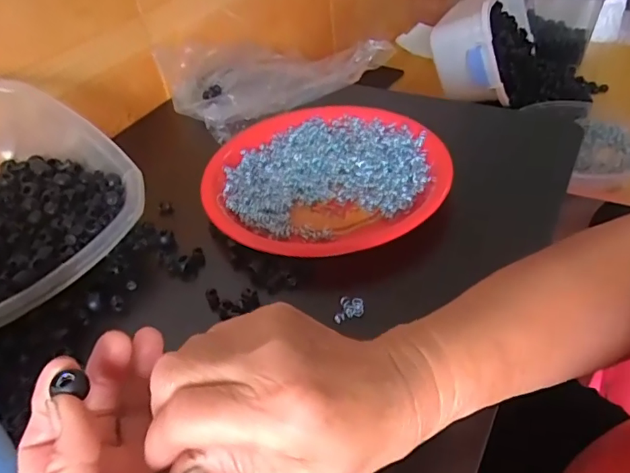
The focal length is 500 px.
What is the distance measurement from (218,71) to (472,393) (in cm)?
60.1

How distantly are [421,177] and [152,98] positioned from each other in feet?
1.23

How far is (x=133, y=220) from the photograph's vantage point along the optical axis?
16.54 inches

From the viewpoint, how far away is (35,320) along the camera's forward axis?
1.281 feet

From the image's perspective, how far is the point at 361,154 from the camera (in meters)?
0.51

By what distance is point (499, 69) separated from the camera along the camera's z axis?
2.934ft

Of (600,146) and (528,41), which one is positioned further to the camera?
(528,41)

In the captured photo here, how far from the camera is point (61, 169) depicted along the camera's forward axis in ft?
1.50

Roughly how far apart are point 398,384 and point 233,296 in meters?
0.24

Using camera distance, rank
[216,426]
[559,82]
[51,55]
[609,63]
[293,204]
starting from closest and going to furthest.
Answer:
[216,426] < [293,204] < [51,55] < [559,82] < [609,63]

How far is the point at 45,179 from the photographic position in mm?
445

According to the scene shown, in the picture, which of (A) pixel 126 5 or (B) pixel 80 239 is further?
(A) pixel 126 5

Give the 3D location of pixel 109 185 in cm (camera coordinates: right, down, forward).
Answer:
(-17.9, -4.4, 44.0)

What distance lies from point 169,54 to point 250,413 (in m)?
0.55

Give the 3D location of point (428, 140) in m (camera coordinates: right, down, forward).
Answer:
(0.114, -0.096, 0.498)

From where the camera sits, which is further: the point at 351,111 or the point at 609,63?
the point at 609,63

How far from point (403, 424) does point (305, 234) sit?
0.24 meters

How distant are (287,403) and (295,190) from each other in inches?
12.04

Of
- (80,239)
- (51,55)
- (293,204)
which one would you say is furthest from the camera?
(51,55)

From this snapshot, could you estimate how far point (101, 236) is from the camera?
403 millimetres

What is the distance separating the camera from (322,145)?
521 mm

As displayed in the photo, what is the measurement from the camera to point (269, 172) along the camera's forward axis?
1.661ft

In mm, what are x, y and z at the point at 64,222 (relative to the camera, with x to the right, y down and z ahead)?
(-205, -11, 416)
